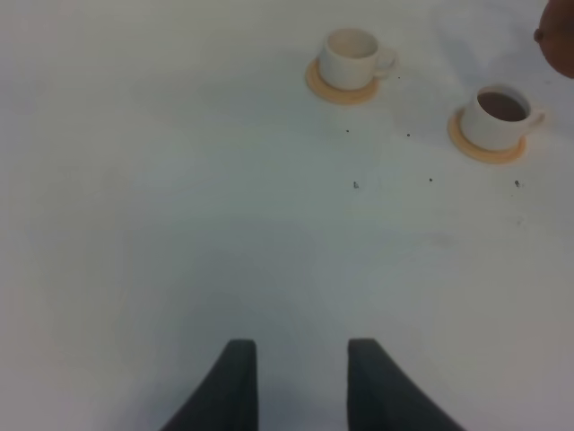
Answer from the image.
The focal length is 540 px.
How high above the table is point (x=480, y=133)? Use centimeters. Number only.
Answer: 1.5
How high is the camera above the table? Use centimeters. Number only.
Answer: 32.4
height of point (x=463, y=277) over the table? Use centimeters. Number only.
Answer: 0.0
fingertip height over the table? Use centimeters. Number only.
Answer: 20.9
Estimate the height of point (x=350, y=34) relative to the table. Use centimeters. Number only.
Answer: 3.1
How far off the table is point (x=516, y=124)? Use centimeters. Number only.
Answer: 3.4
